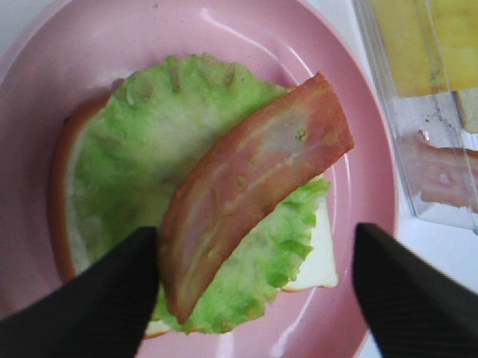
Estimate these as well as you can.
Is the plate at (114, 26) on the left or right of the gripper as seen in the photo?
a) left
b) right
a
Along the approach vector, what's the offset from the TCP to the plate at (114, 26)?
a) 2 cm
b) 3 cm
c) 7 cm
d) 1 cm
c
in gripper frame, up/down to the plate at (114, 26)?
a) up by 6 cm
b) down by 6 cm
a
